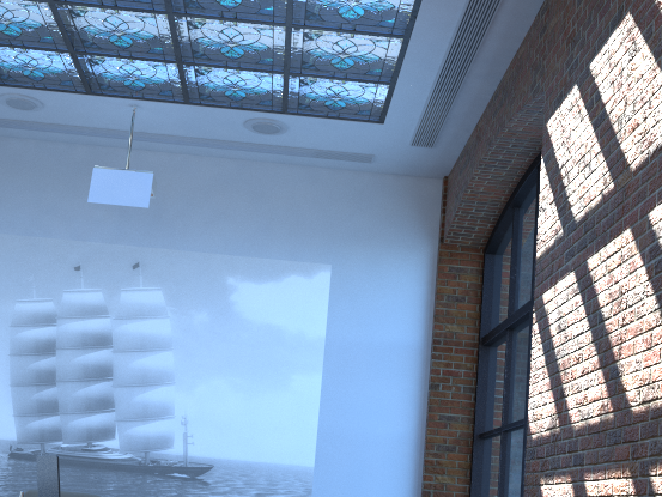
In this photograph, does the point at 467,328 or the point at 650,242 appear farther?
the point at 467,328

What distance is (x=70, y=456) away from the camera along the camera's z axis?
8.94 meters

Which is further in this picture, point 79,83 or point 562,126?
point 79,83

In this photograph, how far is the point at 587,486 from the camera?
440cm

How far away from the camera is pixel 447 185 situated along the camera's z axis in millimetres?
9630

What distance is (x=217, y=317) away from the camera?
9.31 meters

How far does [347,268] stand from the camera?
31.1ft

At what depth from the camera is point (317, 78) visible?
7802mm

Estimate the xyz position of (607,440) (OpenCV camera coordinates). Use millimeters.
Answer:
(1101, 763, 4202)

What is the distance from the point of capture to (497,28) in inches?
267

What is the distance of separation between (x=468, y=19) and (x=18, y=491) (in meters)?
5.31

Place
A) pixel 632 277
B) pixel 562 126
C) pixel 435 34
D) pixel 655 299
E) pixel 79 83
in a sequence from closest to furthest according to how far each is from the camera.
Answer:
pixel 655 299 → pixel 632 277 → pixel 562 126 → pixel 435 34 → pixel 79 83

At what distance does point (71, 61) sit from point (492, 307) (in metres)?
4.07

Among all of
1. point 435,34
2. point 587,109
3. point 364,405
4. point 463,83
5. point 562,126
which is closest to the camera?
point 587,109

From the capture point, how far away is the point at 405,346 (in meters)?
9.35

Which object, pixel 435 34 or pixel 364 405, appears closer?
pixel 435 34

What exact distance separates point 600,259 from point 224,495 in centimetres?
525

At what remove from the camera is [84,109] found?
8761mm

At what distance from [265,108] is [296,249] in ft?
5.07

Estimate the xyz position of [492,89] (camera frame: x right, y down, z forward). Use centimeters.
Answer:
(115, -113, 770)

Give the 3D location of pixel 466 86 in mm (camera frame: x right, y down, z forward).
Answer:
(964, -1147, 7696)

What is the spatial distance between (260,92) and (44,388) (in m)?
3.21

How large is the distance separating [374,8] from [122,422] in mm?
4309
